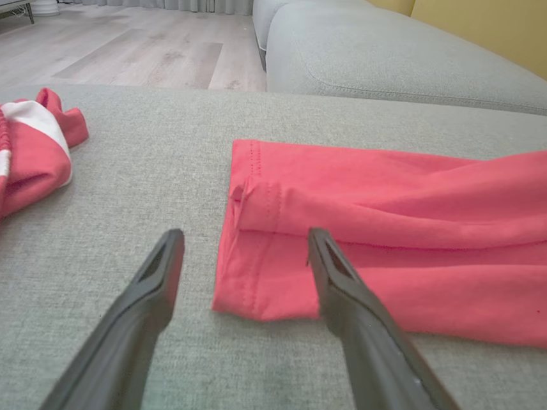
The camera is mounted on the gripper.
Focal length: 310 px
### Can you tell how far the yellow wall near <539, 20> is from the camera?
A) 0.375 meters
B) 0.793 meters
B

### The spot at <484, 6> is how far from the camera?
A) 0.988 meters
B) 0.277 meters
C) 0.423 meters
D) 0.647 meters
A

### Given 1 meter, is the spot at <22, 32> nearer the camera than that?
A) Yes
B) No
B

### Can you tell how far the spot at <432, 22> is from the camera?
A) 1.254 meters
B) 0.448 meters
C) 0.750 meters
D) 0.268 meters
A

